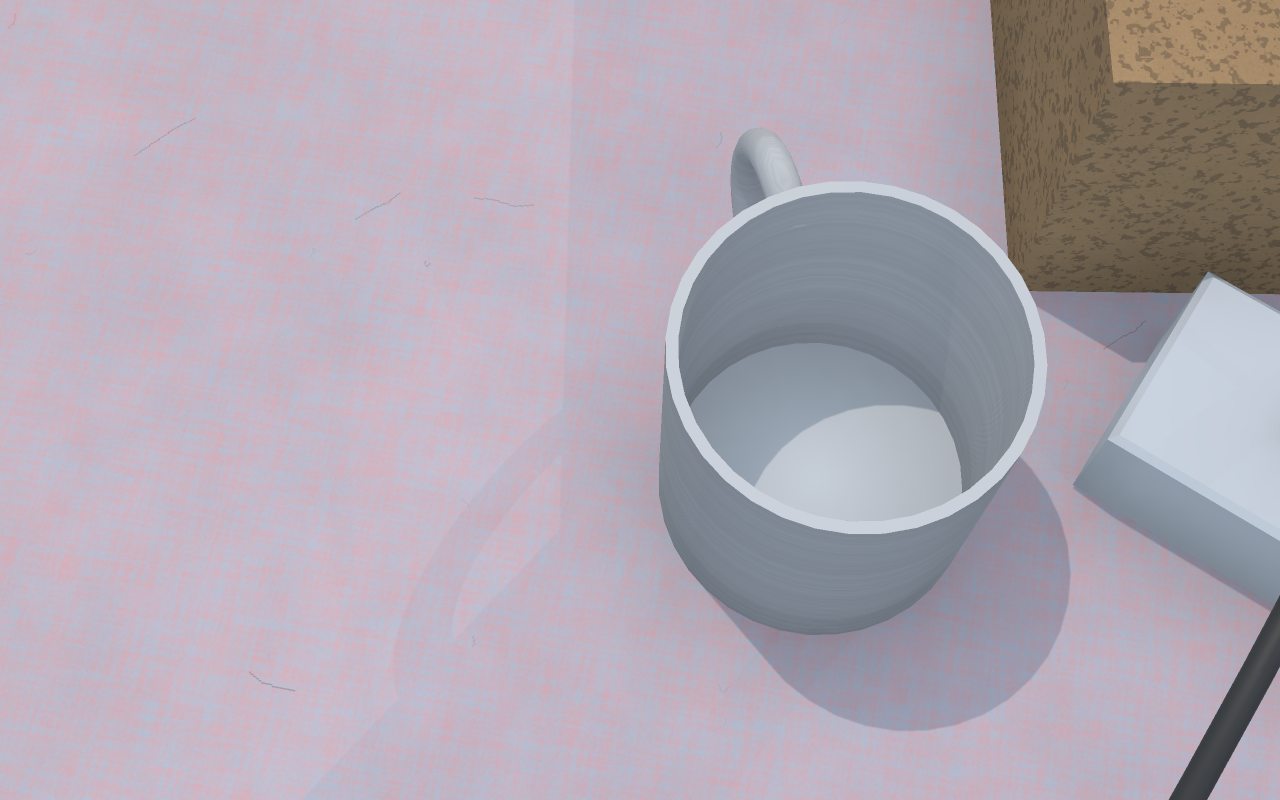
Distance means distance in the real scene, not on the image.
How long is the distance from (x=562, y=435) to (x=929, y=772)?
140 millimetres

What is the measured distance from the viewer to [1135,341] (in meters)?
0.522

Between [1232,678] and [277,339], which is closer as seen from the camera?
[1232,678]

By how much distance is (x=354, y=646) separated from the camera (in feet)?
1.602

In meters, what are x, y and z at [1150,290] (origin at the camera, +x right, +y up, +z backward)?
(0.153, 0.033, -0.527)

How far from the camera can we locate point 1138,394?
471mm

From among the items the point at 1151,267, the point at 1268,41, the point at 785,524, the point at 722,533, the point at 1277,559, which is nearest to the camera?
the point at 785,524

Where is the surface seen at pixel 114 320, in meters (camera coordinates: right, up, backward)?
(-0.157, 0.024, -0.523)

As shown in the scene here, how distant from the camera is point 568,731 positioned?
480 millimetres

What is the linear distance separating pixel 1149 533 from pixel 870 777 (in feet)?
0.355

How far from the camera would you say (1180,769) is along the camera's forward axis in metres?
0.478

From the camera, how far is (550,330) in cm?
52.2

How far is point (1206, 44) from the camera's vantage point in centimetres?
55.5

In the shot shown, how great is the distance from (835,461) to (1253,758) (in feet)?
0.458

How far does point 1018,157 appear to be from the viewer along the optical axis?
0.519 metres

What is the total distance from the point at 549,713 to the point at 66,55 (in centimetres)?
26.1

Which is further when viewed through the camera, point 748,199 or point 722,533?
point 748,199
